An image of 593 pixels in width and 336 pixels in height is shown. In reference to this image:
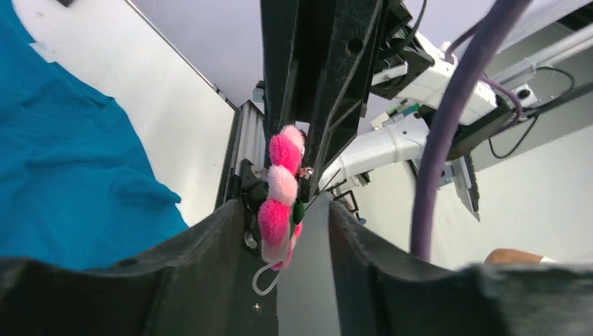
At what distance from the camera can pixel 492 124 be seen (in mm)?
424

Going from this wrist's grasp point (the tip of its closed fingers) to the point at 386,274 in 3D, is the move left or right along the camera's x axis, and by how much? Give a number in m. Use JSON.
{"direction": "right", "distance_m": 0.023}

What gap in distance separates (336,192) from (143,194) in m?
0.718

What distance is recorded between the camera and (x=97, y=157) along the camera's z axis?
335mm

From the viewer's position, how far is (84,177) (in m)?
0.316

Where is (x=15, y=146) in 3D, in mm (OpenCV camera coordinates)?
(-257, -23, 275)

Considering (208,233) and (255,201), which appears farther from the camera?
(255,201)

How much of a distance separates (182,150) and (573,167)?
2630 mm

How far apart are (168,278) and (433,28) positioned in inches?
30.74

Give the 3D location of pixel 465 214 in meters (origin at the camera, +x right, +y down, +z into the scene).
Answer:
(1.322, 0.331, 2.327)

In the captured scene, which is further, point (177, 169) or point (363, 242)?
point (177, 169)

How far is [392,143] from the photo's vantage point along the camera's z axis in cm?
48.3

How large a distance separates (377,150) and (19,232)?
1.451ft

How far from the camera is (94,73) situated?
0.398 m

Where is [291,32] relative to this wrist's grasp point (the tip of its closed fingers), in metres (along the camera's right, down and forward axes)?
(0.004, -0.088, 0.004)

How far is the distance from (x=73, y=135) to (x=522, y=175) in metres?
2.695

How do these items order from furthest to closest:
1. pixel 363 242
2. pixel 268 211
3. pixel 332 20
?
1. pixel 332 20
2. pixel 268 211
3. pixel 363 242

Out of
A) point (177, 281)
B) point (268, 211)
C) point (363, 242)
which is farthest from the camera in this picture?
point (268, 211)

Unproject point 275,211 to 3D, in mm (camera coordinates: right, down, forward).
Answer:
(-8, 16, 121)

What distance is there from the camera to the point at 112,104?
1.263 feet

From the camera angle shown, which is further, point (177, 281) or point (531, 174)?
point (531, 174)

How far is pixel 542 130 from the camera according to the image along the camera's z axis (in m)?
2.283

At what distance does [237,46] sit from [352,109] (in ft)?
1.775

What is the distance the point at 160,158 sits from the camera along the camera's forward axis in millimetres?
432

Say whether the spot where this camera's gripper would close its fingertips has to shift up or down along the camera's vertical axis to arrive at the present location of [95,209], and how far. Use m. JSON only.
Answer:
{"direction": "down", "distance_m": 0.023}

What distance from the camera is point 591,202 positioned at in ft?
6.326

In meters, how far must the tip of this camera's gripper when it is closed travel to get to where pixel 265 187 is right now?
0.373
